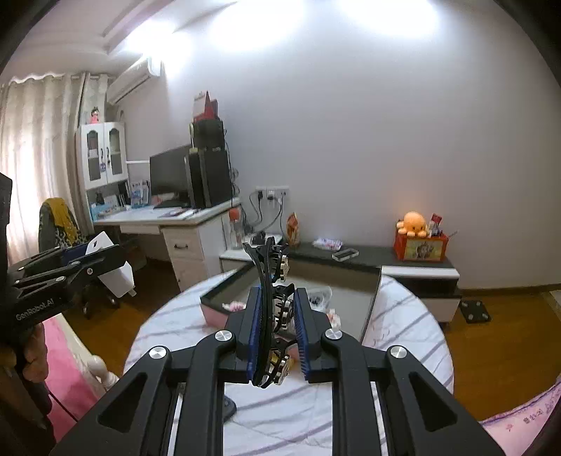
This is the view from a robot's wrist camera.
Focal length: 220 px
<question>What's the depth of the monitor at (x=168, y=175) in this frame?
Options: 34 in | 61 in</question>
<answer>61 in</answer>
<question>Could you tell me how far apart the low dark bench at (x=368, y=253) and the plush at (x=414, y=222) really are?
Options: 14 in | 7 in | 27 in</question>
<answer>14 in</answer>
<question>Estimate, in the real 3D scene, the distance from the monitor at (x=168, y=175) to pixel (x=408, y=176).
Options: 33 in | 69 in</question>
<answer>69 in</answer>
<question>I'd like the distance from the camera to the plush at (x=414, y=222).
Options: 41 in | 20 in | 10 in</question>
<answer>41 in</answer>
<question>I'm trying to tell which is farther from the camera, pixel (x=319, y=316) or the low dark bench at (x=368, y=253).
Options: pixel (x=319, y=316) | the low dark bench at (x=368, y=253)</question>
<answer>the low dark bench at (x=368, y=253)</answer>
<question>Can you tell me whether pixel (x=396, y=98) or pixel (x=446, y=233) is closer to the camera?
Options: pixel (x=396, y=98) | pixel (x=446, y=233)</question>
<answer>pixel (x=396, y=98)</answer>
